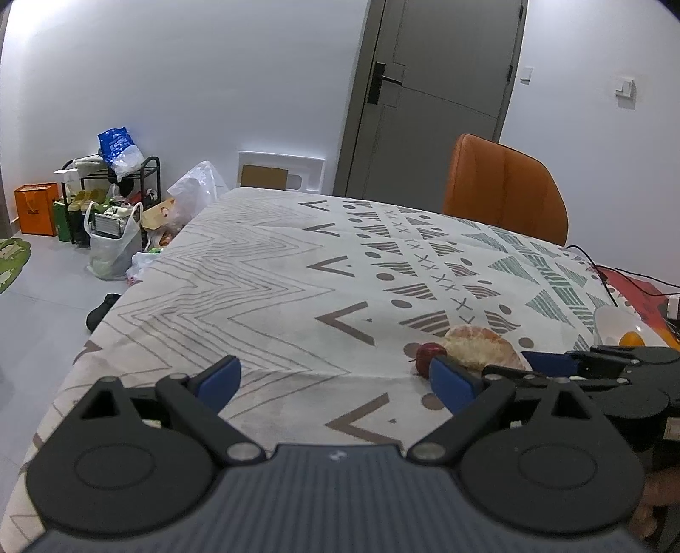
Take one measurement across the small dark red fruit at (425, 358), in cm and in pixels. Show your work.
Real span ≈ 2.4 cm
Edge pixels: (417, 371), (437, 343)
Span in pixels = √((437 − 417)² + (371 − 343)²) = 34 px
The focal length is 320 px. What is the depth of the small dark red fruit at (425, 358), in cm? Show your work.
Distance = focal length × real span ÷ span in pixels = 320 × 2.4 ÷ 34 = 22.6 cm
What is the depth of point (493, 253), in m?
0.41
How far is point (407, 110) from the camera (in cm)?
144.8
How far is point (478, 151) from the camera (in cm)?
70.5
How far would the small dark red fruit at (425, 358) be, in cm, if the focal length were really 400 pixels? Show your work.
Distance = focal length × real span ÷ span in pixels = 400 × 2.4 ÷ 34 = 28.2 cm
